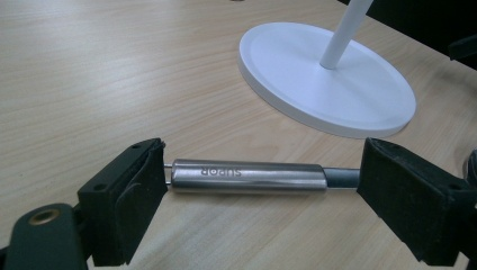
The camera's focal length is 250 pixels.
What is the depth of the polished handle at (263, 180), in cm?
16.7
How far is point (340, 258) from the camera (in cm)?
14.6
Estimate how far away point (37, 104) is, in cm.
17.9
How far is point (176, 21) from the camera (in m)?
0.309
